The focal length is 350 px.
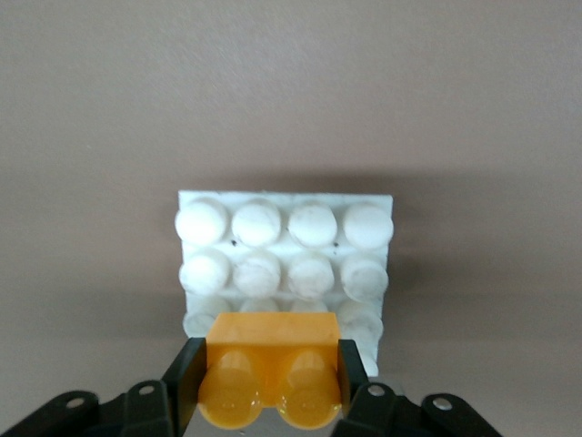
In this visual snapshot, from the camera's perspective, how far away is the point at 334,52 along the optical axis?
190 mm

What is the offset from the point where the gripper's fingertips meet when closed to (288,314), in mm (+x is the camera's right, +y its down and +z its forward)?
(8, -17, 11)

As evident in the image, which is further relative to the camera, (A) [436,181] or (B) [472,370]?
(B) [472,370]

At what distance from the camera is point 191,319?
0.203 metres

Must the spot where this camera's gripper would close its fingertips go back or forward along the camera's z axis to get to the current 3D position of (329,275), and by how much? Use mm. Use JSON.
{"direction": "forward", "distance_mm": 38}

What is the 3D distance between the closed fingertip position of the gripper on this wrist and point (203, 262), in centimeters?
6.6

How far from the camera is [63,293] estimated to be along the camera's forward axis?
232 mm

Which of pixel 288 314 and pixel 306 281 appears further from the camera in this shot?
pixel 306 281

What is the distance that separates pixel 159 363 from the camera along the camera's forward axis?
0.248 meters

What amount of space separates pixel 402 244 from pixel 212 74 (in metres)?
0.151

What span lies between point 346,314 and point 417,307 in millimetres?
59

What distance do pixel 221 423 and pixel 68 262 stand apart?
157 mm

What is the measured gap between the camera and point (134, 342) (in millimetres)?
243

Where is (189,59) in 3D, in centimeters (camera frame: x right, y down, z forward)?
(-5.7, -8.9, 19.1)

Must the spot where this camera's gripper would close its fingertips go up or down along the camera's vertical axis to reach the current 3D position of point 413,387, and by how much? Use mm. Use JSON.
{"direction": "down", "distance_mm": 58}

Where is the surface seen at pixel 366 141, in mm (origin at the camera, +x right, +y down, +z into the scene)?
(42, -47, 204)

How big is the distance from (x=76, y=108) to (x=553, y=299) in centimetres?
32.1

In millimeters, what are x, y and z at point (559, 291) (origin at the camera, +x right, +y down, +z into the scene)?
(177, 46, 233)

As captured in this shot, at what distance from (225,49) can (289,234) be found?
0.106m

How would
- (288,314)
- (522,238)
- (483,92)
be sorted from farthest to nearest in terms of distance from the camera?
(522,238) > (483,92) > (288,314)

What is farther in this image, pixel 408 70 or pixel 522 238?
pixel 522 238

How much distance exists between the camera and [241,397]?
0.439ft

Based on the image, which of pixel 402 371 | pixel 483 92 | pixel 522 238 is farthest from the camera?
pixel 402 371

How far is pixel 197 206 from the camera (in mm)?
194

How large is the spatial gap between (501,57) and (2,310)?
34.7cm

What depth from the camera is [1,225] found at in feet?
0.715

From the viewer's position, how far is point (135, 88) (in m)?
0.195
